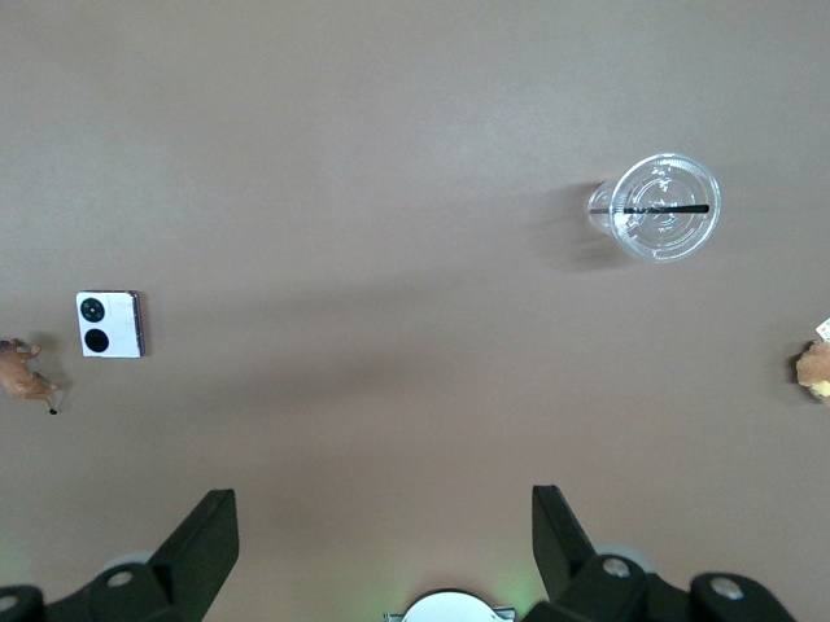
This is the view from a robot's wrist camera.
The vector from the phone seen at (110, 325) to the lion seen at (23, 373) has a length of 126 mm.
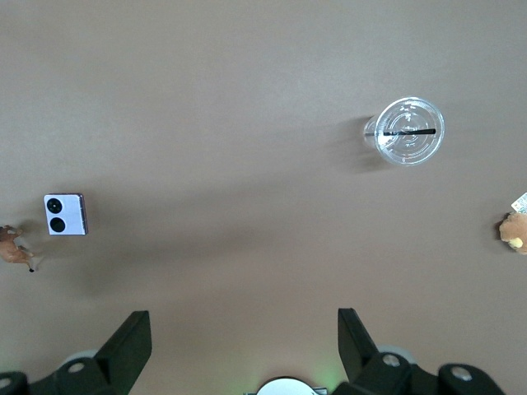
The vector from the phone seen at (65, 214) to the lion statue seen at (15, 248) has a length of 125 mm.
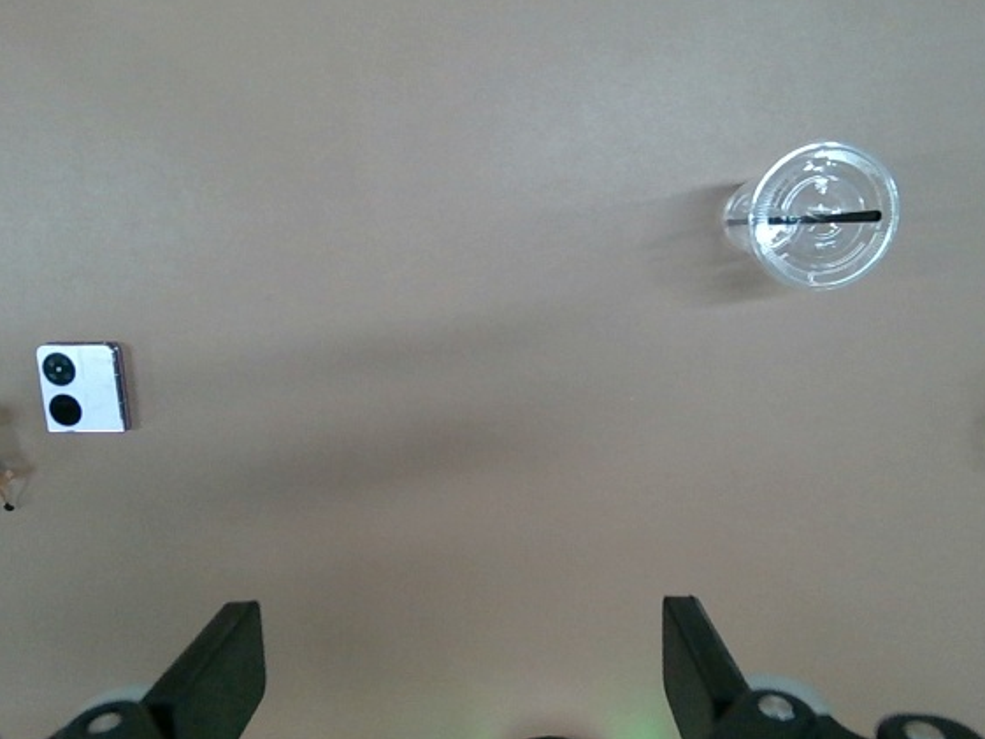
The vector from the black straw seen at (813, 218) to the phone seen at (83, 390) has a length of 639 mm.
